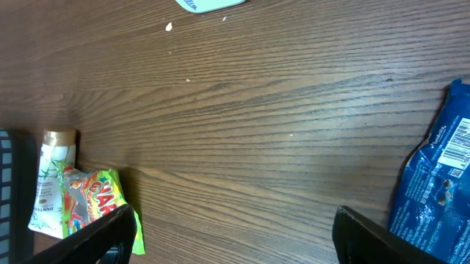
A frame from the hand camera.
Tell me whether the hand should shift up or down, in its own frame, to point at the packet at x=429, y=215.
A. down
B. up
A
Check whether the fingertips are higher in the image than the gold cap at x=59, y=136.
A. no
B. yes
A
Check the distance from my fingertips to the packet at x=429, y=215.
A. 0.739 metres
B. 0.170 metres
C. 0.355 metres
B
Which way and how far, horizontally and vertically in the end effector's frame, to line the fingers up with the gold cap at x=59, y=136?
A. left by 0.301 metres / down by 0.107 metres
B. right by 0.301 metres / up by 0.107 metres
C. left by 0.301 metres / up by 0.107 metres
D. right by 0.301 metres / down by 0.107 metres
A
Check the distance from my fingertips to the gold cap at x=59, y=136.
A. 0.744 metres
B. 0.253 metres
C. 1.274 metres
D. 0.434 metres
D
